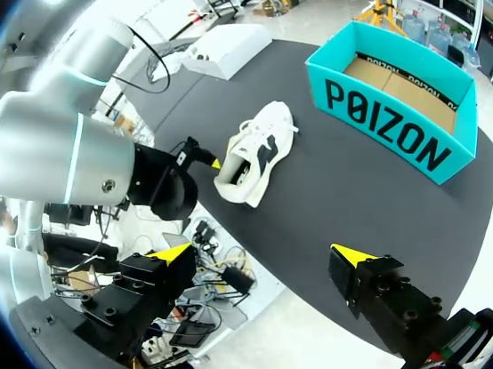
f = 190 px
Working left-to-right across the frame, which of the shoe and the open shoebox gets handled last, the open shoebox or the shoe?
the open shoebox

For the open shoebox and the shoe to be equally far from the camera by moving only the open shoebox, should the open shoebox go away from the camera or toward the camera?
away from the camera

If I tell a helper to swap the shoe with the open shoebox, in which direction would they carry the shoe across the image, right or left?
right

